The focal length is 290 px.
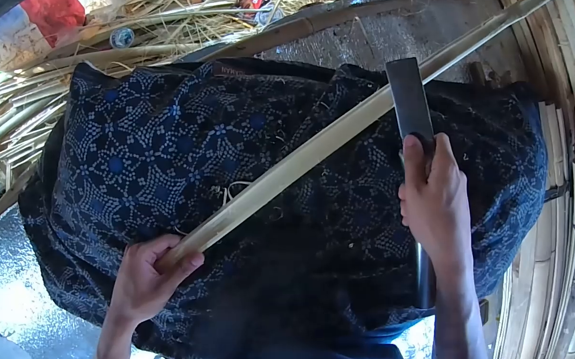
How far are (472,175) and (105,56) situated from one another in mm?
898

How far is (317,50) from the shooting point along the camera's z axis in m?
0.427

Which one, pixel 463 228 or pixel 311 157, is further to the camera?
pixel 311 157

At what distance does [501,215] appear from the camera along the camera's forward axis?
0.259m

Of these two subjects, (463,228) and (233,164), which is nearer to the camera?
(463,228)

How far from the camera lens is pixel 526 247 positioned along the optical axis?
0.422 m

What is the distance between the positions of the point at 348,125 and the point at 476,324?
0.832 feet

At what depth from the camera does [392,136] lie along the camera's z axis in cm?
30.1

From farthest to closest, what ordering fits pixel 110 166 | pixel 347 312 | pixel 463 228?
pixel 347 312 → pixel 110 166 → pixel 463 228

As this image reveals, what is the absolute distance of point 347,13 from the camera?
420 millimetres

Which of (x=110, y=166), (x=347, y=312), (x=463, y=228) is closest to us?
(x=463, y=228)

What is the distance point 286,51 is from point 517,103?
346mm

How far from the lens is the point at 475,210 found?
0.874 ft

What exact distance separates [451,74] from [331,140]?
13.20 inches

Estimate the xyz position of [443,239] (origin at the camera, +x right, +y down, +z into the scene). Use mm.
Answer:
(141, 51, 233)

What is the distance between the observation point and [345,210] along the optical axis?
0.330m

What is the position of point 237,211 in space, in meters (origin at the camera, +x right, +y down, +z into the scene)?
(-0.051, 0.033, 0.300)

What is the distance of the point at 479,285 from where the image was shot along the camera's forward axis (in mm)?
300

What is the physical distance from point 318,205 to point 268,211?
0.058 m

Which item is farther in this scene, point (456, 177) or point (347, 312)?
point (347, 312)

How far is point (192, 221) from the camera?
1.043ft

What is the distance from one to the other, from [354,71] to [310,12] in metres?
0.140

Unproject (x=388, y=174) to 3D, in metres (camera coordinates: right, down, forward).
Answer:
(0.111, -0.007, 0.311)
